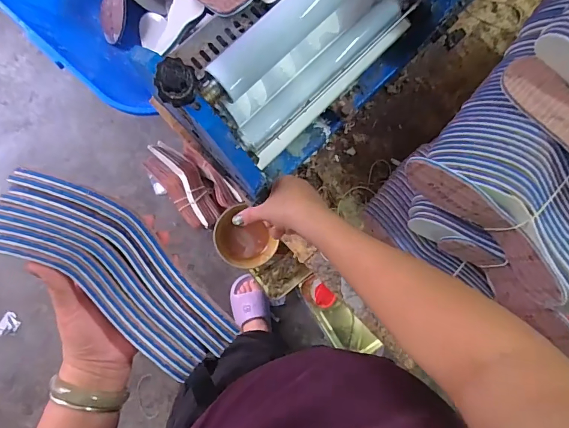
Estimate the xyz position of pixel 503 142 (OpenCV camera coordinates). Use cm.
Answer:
(23.9, -7.8, 43.5)

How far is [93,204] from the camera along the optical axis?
30.6 centimetres

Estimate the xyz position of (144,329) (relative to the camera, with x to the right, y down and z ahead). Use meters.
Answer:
(-0.120, 0.099, 0.341)

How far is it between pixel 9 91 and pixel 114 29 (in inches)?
27.99

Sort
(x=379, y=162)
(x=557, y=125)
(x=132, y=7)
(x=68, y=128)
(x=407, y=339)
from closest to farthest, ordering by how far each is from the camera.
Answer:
(x=407, y=339)
(x=557, y=125)
(x=379, y=162)
(x=132, y=7)
(x=68, y=128)

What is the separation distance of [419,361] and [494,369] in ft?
0.241

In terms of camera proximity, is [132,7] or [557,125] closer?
[557,125]

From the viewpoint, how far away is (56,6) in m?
0.870

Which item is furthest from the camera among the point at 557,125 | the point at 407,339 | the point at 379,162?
the point at 379,162

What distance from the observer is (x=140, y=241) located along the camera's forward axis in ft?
1.065

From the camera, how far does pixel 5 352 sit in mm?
1263

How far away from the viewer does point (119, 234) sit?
1.054 feet

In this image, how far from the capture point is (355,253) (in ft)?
1.275

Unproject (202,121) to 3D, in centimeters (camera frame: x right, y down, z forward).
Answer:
(-8.3, -9.4, 40.2)

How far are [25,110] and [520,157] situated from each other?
1451 mm

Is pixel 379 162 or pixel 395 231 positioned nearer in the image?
pixel 395 231

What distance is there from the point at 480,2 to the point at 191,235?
999 millimetres

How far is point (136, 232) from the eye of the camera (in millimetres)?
321

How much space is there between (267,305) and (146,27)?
0.848 metres

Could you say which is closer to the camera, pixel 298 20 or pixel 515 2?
pixel 298 20

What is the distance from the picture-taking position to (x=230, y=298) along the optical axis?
4.212ft

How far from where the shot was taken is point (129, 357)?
1.260 feet

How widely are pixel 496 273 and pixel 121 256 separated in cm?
47.5
